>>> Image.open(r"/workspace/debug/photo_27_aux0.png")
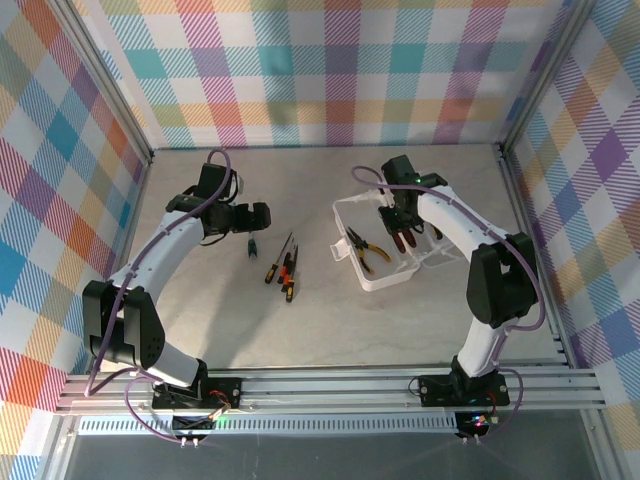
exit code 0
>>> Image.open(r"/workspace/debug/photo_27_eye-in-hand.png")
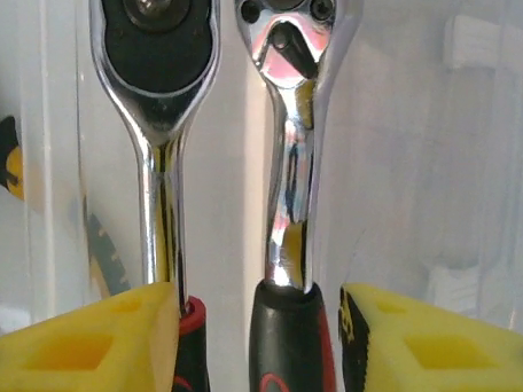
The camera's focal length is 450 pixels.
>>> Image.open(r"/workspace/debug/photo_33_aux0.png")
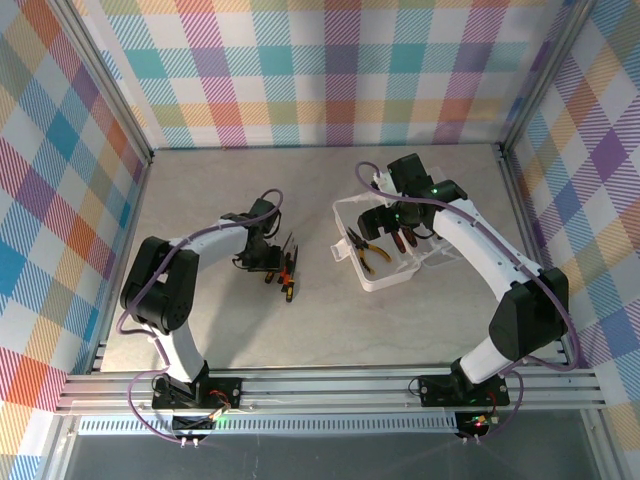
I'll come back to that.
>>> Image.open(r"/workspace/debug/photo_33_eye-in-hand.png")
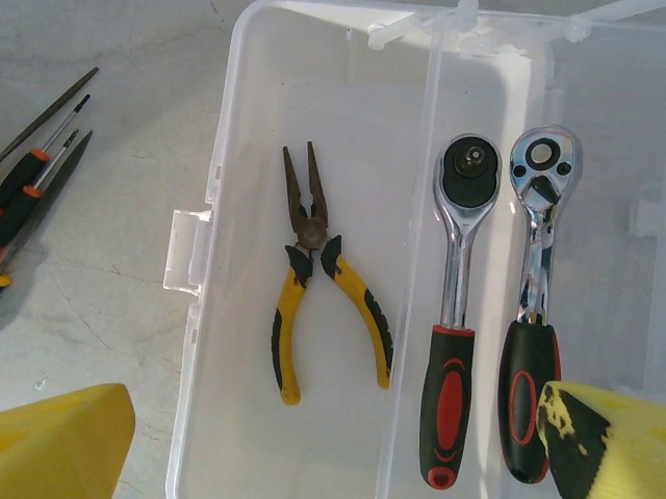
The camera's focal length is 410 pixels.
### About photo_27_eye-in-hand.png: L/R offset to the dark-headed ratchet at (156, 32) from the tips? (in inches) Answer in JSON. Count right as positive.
{"right_in": -0.8}

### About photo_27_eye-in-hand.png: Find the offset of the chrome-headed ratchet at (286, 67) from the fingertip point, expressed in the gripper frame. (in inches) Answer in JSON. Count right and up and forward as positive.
{"right_in": 0.2, "up_in": 1.7, "forward_in": 0.9}

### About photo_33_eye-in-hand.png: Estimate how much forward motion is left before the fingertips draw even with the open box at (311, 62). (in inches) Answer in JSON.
{"result_in": 9.1}

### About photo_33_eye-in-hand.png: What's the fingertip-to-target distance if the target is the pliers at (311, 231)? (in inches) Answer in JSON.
{"result_in": 6.6}

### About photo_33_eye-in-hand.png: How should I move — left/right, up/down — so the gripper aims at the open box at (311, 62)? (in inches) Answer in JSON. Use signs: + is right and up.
{"right_in": -0.5, "up_in": 2.6}

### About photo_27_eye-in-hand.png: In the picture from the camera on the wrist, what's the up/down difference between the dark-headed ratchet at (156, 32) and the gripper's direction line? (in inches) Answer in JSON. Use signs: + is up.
{"up_in": 2.0}

